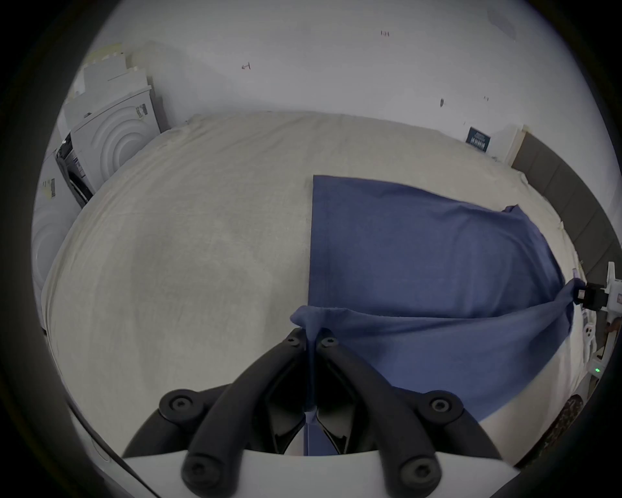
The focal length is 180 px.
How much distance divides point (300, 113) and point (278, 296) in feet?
2.48

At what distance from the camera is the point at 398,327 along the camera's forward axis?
14.5 centimetres

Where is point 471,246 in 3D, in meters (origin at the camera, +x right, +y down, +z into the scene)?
(0.237, -0.004, 0.204)

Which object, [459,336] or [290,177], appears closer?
[459,336]

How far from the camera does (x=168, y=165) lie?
1.146ft

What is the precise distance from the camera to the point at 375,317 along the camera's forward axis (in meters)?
0.15

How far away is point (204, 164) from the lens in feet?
1.07

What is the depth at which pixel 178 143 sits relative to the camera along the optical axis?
46.7 centimetres

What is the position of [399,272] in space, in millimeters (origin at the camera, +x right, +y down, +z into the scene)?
(94, 25, 179)

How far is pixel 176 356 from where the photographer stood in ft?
0.40

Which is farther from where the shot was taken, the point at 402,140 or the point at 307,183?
the point at 402,140

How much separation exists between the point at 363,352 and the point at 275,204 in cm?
20.3

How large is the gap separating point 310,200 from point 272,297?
0.14 metres

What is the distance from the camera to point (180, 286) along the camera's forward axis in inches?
6.52

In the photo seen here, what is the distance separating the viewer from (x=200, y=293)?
16.3 cm

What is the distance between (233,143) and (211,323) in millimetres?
435

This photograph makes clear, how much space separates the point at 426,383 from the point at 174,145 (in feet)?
2.73

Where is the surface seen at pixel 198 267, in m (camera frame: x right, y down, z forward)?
(-0.126, 0.021, 0.180)

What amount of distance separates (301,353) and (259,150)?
1.295 ft

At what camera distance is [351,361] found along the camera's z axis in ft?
0.24

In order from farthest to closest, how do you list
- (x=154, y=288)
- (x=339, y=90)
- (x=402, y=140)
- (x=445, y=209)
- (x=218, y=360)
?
(x=339, y=90)
(x=402, y=140)
(x=445, y=209)
(x=154, y=288)
(x=218, y=360)

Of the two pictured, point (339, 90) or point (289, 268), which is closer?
point (289, 268)

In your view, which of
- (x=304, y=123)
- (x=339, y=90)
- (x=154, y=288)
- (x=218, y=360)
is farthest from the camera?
(x=339, y=90)
